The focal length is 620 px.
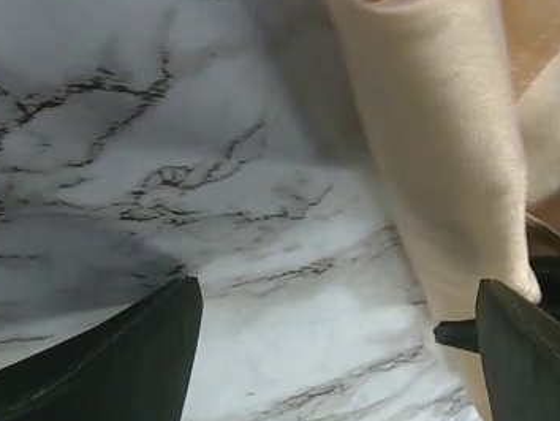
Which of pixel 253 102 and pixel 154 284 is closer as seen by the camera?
pixel 253 102

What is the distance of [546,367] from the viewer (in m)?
0.091

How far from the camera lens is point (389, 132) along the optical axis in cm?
12.7

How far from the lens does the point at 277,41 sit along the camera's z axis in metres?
0.121

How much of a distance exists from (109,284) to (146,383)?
34 mm

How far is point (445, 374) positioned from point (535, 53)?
0.178 metres

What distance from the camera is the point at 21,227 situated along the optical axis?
12.4 centimetres

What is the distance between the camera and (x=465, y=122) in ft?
0.390

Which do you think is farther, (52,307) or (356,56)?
(52,307)

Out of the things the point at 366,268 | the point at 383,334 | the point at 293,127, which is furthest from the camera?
the point at 383,334

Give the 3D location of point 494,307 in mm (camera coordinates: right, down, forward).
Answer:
(46, 21, 128)

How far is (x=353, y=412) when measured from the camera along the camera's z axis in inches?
10.38

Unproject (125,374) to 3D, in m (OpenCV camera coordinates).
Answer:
(-0.026, 0.028, 0.108)

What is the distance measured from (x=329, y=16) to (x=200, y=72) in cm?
2.8

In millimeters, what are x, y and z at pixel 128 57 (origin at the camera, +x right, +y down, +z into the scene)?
(-25, -26, 110)

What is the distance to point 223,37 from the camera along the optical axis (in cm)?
11.5

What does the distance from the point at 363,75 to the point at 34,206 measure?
67 millimetres

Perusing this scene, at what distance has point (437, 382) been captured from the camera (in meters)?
0.288

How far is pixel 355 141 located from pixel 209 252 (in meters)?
0.044

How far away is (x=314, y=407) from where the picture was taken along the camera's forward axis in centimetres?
24.2

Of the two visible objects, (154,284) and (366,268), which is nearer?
(154,284)

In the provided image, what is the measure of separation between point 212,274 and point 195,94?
0.178ft

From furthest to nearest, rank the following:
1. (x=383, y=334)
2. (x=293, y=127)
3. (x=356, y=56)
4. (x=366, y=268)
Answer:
(x=383, y=334)
(x=366, y=268)
(x=293, y=127)
(x=356, y=56)
